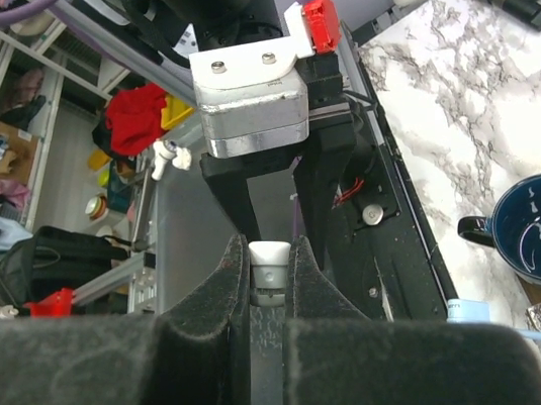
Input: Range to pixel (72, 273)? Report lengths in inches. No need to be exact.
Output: 63 in
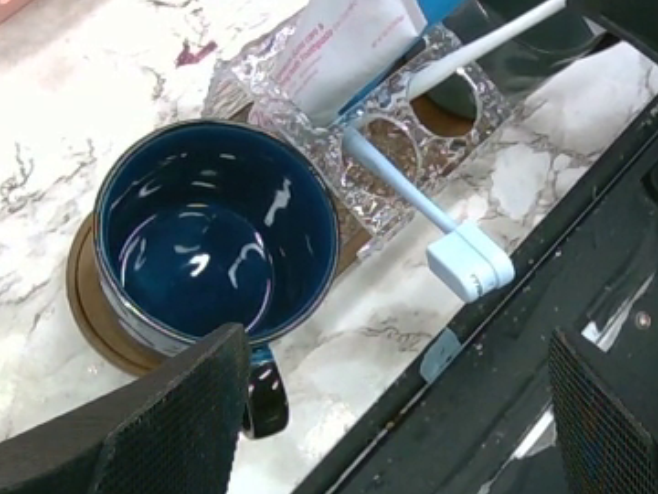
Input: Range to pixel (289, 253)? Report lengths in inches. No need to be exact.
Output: 12 in
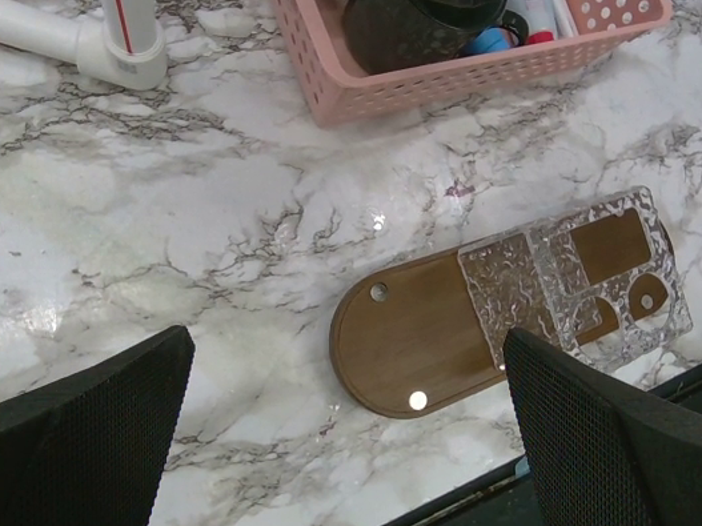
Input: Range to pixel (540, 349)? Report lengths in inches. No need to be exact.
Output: 5 in
